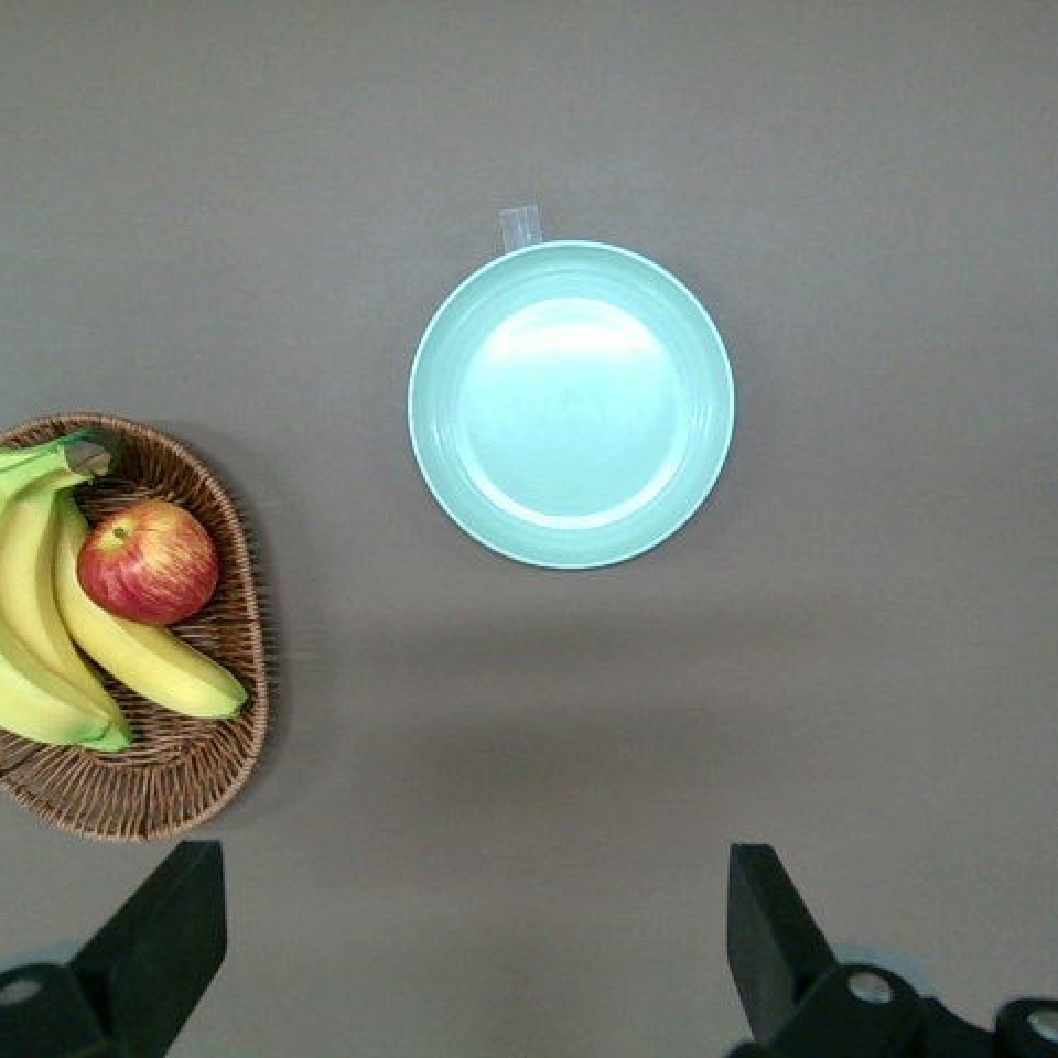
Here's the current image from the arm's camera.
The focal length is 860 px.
Q: Pushing it away from the image centre, which direction does the brown wicker basket at (186, 765) go: right or left?
A: left
Q: Were the brown wicker basket at (186, 765) exchanged with an item placed at the very middle of the picture, in which direction, right or left, would the item be carried?
A: left
